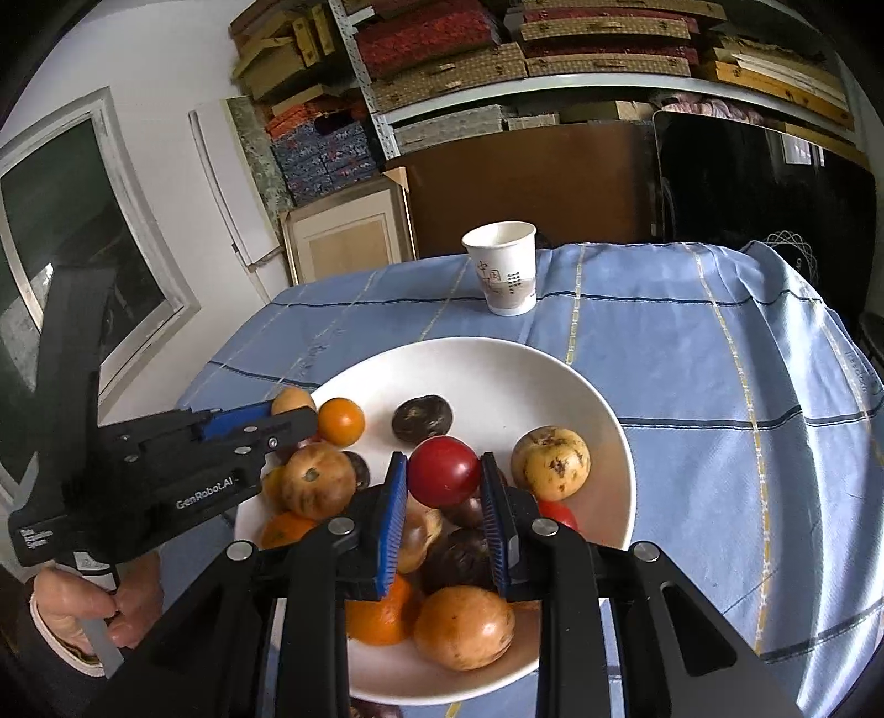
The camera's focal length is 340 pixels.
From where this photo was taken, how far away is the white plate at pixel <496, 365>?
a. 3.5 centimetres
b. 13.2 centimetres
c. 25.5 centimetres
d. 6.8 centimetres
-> c
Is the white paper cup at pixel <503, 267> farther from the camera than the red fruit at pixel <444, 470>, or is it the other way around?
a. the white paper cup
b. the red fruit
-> a
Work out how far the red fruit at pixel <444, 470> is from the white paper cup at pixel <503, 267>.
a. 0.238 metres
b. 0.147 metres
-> a
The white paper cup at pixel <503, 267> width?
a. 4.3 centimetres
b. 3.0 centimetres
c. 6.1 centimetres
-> c
